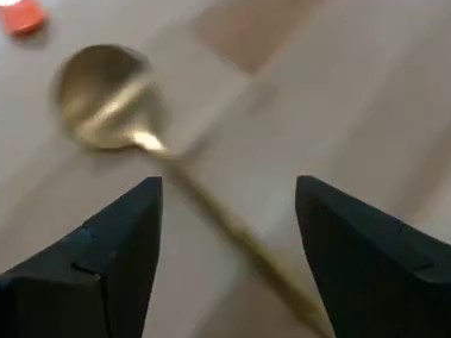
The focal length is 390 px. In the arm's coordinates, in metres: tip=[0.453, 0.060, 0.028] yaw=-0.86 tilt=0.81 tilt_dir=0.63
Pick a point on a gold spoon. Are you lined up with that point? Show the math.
Gold spoon: at (106, 108)
Going straight down, the gripper lands at: (219, 222)
Offset right in the picture ≈ -0.044 m
Offset up in the picture ≈ 0.043 m
Picture right, in the arm's axes = (cos(yaw), sin(yaw)) = (cos(-0.86), sin(-0.86)) = (0.652, -0.758)
Picture up, in the arm's axes = (-sin(yaw), cos(yaw)) = (0.758, 0.652)
Move = offset right · picture right + offset up · picture up = -0.044 · (0.652, -0.758) + 0.043 · (0.758, 0.652) = (0.004, 0.061) m
Target = tip + move = (0.453, 0.060) + (0.004, 0.061) = (0.457, 0.121) m
Length of the move = √(0.004² + 0.061²) = 0.061 m
Lined up (within 0.02 m)? 0.061 ≥ 0.02, so no
